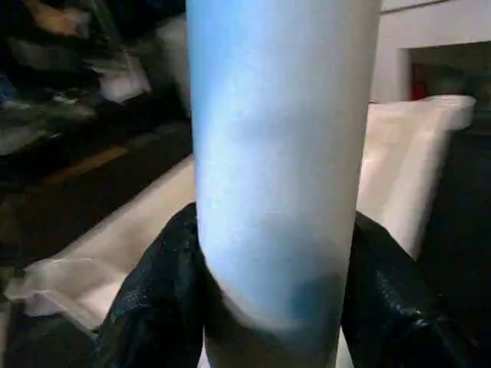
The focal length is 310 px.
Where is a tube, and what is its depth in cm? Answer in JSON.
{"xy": [281, 68], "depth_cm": 5.7}
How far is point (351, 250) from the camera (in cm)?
8.2
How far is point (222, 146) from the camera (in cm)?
6.6
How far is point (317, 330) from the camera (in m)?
0.078
